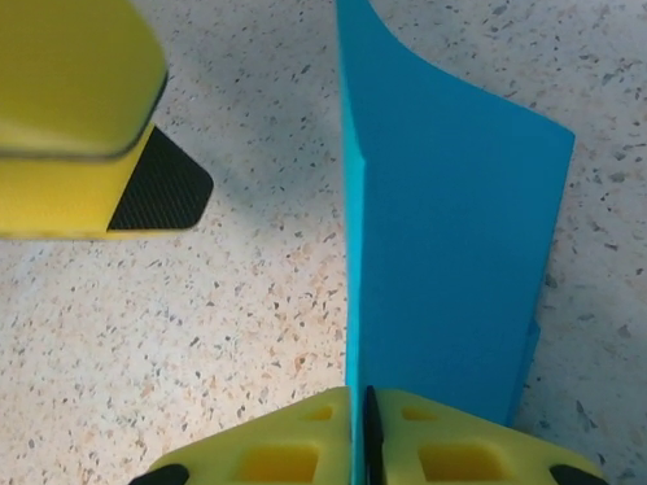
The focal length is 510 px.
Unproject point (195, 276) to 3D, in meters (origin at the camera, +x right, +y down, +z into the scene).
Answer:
(-0.050, 0.013, 0.202)

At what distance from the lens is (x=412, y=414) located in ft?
0.26

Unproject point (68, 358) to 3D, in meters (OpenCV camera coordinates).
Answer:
(-0.106, 0.048, 0.219)

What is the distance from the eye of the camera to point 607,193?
0.437 feet

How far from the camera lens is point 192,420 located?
17.2 centimetres

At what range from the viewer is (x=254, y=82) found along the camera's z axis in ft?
0.79

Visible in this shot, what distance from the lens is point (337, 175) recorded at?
18.7 cm

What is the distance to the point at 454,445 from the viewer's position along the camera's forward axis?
69 mm

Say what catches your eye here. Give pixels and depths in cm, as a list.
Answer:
- paper (447, 260): 13.9 cm

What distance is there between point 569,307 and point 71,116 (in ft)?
0.39

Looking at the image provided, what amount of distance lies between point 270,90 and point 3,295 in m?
0.17

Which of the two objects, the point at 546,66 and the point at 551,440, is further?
the point at 546,66

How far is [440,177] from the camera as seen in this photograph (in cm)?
15.3

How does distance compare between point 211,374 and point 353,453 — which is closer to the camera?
point 353,453

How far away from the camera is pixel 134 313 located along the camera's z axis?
0.691 feet

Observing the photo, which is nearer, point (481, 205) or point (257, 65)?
point (481, 205)

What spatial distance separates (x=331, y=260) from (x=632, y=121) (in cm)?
10.1

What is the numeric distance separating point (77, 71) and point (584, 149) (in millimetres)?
134
